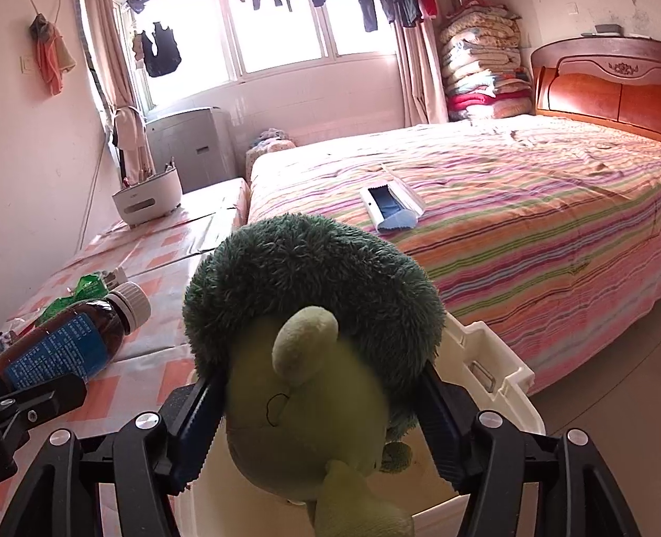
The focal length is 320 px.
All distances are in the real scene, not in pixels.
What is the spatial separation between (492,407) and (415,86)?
9.347 feet

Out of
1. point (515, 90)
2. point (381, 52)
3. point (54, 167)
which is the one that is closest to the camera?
point (54, 167)

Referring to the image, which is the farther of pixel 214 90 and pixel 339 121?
pixel 339 121

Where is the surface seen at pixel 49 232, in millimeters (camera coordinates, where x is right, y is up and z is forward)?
(-1022, 142, 840)

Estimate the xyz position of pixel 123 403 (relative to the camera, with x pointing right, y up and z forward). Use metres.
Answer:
(-0.176, -0.115, 0.217)

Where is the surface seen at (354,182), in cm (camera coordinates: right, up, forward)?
(4.9, 17.6, 64.9)

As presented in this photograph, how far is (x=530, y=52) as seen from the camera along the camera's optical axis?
1723 mm

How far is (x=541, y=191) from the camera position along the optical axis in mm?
451

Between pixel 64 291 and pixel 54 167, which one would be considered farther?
pixel 54 167

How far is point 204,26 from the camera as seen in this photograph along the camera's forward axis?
2.027 meters

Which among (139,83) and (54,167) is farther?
(139,83)

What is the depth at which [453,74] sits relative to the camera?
221.5 centimetres

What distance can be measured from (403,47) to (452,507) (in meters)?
3.017

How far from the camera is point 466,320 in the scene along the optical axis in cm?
38.7

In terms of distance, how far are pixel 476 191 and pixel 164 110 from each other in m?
2.739

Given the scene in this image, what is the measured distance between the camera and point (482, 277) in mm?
376

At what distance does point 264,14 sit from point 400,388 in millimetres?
3017

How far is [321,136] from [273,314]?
2793 millimetres

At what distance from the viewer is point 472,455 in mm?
65

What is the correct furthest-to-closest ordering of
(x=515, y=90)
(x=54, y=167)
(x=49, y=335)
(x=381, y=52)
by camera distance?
(x=381, y=52), (x=515, y=90), (x=54, y=167), (x=49, y=335)

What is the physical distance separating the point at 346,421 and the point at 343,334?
0.085 feet

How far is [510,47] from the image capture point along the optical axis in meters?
1.817

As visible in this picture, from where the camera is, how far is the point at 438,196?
0.479 metres
